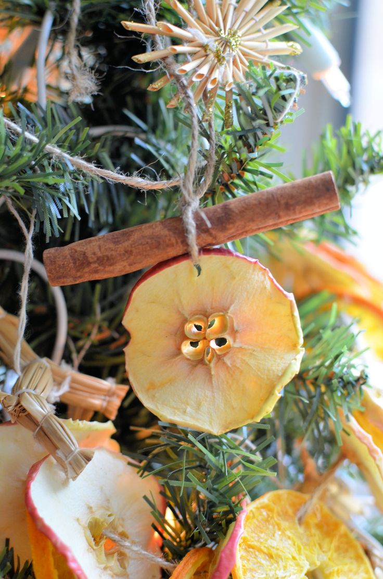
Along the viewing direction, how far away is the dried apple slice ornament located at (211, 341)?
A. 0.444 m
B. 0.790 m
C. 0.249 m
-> C
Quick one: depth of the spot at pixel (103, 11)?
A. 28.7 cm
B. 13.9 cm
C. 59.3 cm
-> A
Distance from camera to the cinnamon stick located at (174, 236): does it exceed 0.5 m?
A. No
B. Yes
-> A
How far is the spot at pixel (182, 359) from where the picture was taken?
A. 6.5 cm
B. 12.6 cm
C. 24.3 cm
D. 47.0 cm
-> C
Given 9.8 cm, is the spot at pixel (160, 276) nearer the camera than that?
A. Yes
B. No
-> B
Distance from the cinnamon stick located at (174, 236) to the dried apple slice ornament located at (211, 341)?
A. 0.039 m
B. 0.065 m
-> A
